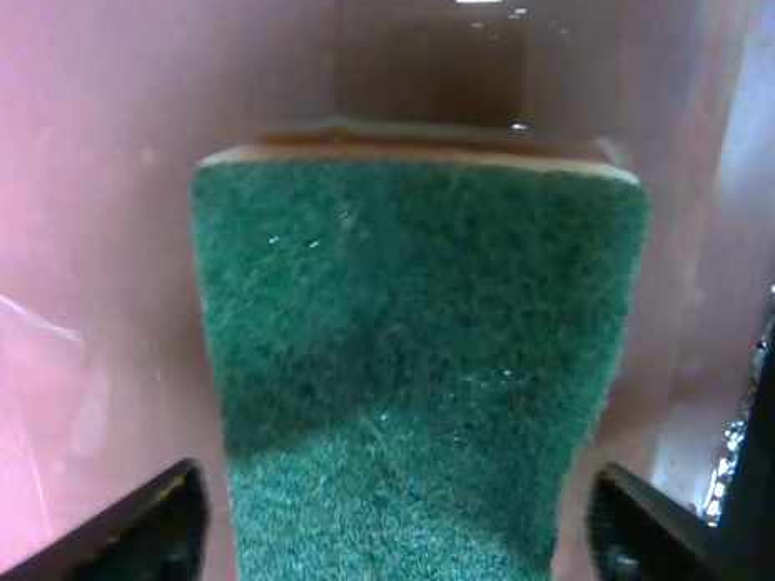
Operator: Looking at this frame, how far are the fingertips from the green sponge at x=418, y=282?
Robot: 45 millimeters
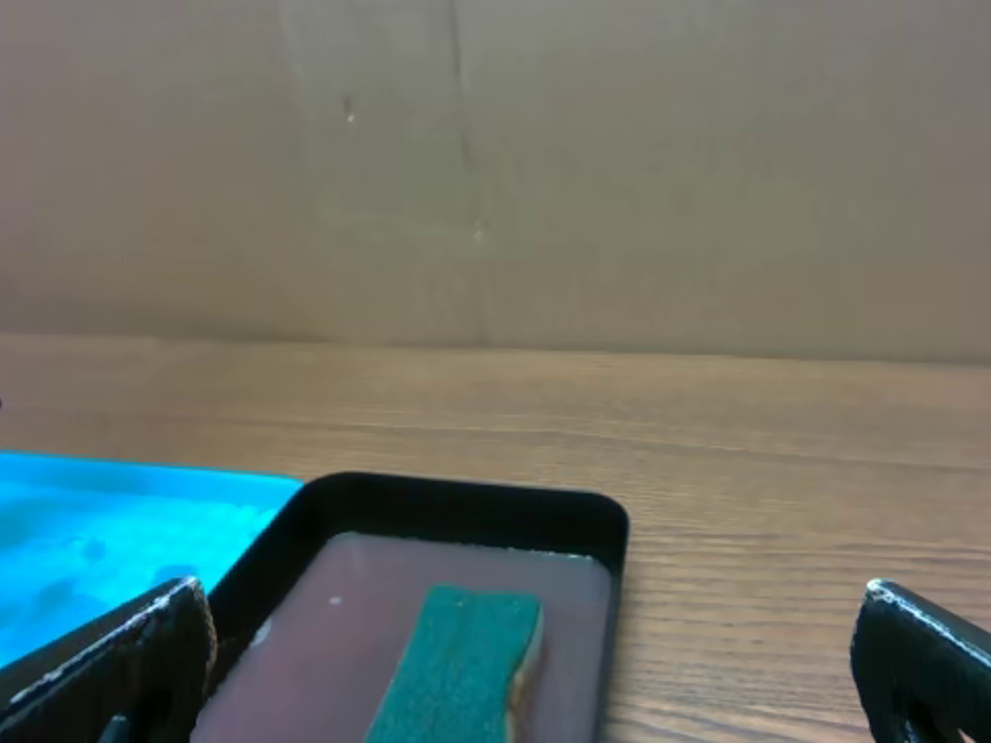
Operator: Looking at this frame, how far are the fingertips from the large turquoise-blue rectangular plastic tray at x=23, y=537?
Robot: 447 millimeters
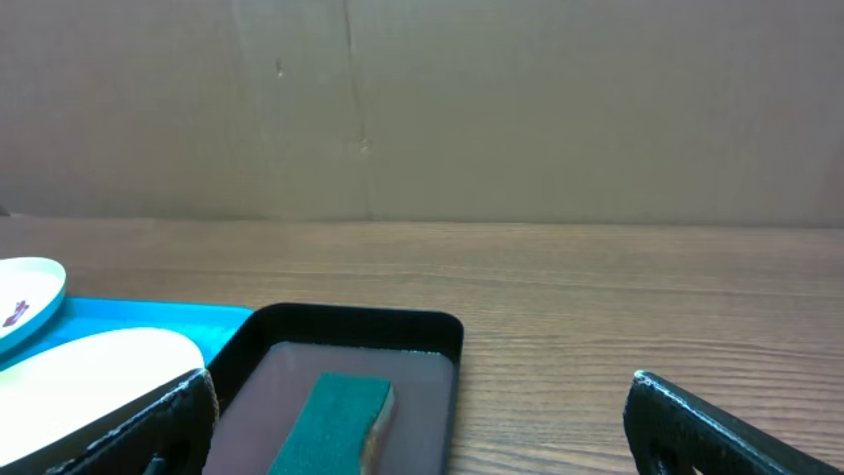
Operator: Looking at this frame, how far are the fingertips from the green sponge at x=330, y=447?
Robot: 193 millimeters
